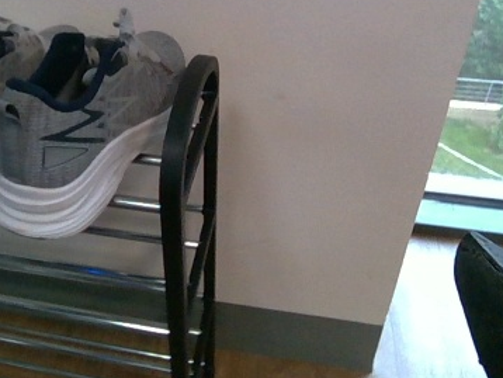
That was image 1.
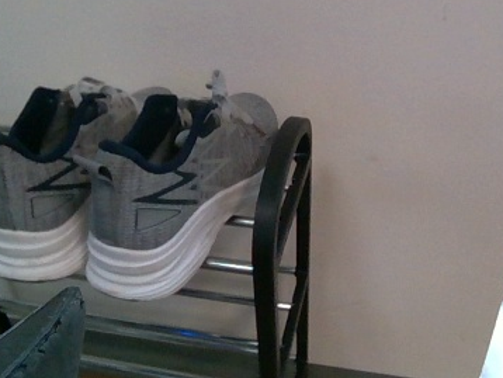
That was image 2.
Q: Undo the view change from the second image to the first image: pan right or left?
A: left
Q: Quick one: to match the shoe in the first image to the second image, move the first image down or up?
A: down
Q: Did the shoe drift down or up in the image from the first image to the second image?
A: down
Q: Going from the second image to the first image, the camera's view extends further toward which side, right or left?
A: right
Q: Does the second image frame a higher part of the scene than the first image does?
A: yes
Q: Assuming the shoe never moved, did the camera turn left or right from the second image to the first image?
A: right
